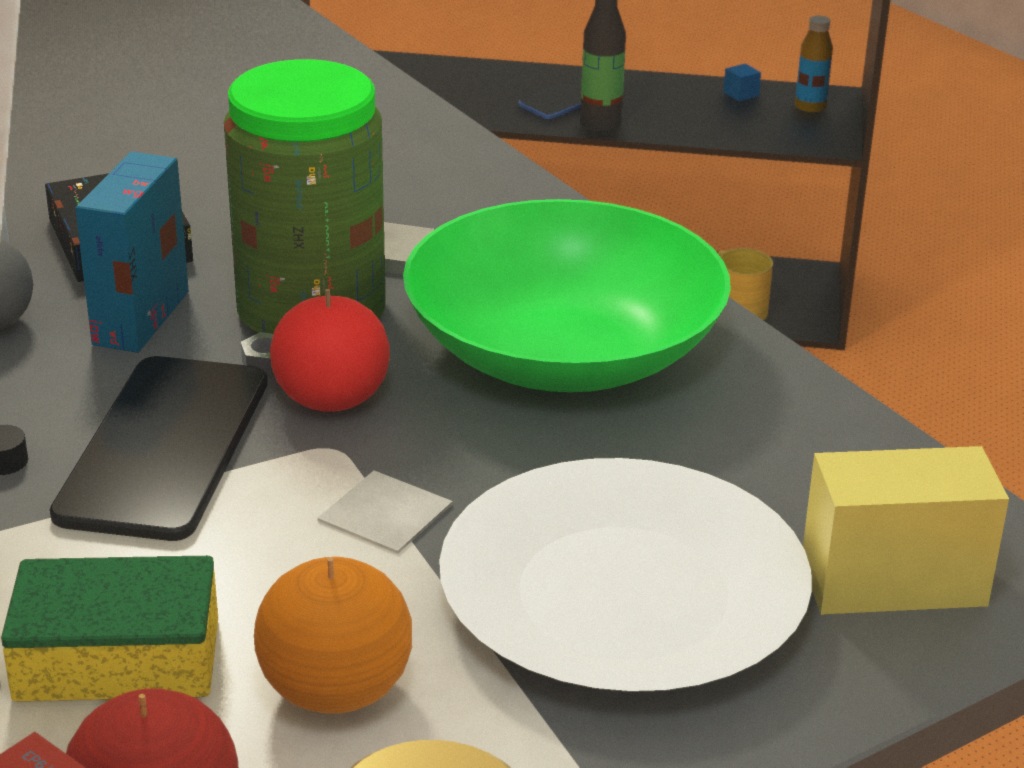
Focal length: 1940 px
### Estimate how far from the lens the sponge near x=110, y=627 is. Roughly is fine.
around 86 centimeters

### How far does the camera sit from the box near x=133, y=251? Roughly is fine.
around 109 centimeters

### What's the depth to the phone near x=160, y=449? Roughly is fine.
around 103 centimeters

